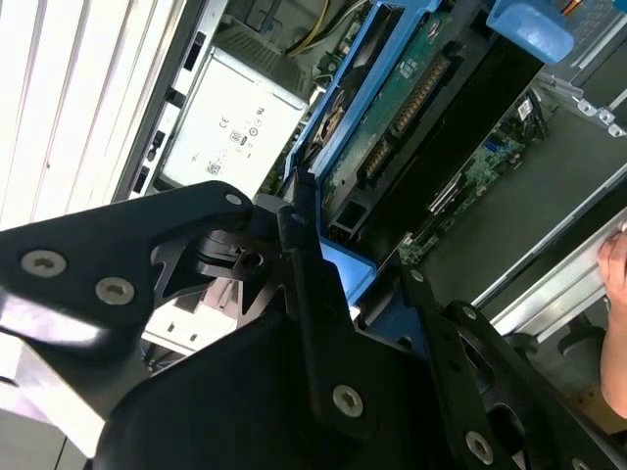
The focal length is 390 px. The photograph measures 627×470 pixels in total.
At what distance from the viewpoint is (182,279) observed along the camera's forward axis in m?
0.101

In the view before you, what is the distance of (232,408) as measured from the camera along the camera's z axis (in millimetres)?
62

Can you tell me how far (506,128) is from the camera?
42.8 centimetres

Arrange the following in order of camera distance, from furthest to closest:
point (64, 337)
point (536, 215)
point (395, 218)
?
point (536, 215) > point (395, 218) > point (64, 337)

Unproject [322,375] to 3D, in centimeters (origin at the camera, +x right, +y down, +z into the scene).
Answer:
(0.2, 2.4, 6.6)

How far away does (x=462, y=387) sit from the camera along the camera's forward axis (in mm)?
80

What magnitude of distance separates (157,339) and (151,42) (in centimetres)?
46.5

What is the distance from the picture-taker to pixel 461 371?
85 millimetres

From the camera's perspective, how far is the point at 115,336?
6.4 centimetres

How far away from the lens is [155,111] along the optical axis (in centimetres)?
28.1

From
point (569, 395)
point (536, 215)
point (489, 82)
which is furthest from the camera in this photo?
point (569, 395)

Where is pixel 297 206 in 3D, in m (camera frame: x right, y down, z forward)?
(-0.005, -0.009, 0.131)

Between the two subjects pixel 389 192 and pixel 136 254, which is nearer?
pixel 136 254

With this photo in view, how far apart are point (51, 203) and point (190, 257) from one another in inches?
20.94

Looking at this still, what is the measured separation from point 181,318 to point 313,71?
0.439m

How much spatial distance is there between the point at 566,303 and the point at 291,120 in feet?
1.792

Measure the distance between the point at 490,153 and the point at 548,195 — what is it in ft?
0.336

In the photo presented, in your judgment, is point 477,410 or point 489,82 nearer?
point 477,410

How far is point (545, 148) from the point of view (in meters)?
0.414

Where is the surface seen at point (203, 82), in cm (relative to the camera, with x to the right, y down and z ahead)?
(-7.8, -10.9, 28.0)

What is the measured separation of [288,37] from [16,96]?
32.8 centimetres

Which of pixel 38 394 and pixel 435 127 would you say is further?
pixel 435 127

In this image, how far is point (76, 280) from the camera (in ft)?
0.218
